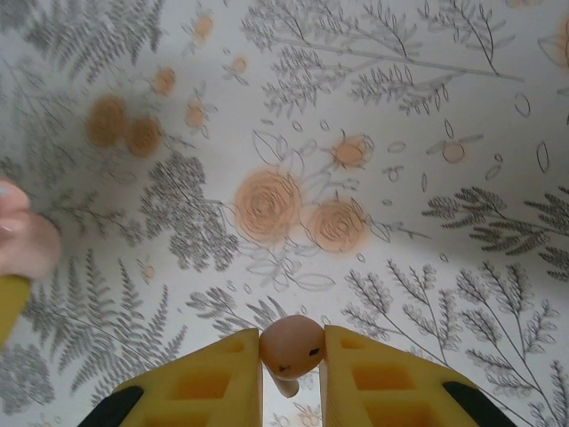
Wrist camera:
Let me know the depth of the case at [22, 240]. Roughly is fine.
6 in, roughly.
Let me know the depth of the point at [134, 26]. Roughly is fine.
10 in, roughly.
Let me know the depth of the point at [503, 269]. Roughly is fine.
6 in, roughly.
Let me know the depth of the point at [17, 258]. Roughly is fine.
6 in, roughly.
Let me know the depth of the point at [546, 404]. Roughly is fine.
5 in, roughly.
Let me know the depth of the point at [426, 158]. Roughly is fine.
6 in, roughly.
